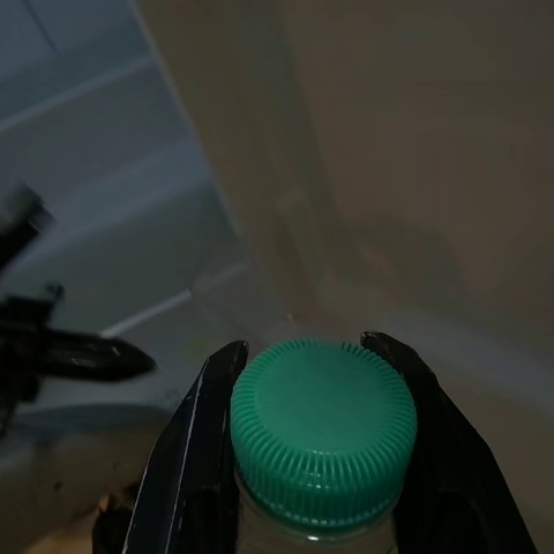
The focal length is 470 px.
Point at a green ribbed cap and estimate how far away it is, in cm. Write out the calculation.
Pixel: (324, 412)
Opposite edges: (323, 341), (323, 528)
Apparent size = 528 − 341 = 187 px
Actual size ≈ 2.9 cm
Depth = focal length × actual size ÷ apparent size = 470 × 2.9 ÷ 187 = 7.3 cm
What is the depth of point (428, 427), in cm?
7.2
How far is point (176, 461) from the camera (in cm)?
6.9
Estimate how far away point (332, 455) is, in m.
0.06
